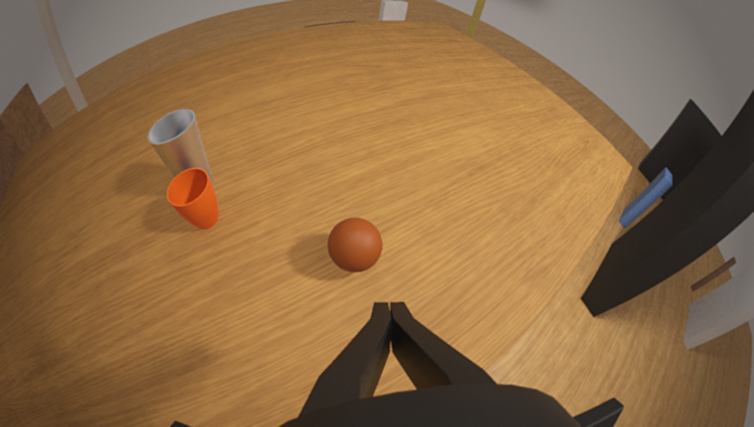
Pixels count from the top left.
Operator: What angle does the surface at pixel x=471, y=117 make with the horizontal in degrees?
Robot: roughly 0°
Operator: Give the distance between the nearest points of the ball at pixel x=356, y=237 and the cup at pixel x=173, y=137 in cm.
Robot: roughly 19.0 centimeters
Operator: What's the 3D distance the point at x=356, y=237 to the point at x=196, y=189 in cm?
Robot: roughly 21.5 centimeters
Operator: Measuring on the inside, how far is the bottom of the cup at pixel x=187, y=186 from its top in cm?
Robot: roughly 6.2 centimeters
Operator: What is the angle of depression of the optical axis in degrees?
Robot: roughly 55°
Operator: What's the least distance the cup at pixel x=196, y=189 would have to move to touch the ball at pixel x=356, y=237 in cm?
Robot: roughly 14.1 centimeters
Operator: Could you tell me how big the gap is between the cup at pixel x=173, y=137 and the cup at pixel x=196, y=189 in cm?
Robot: roughly 1.0 centimeters
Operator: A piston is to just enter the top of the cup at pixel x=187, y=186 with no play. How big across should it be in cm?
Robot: roughly 5.2 centimeters
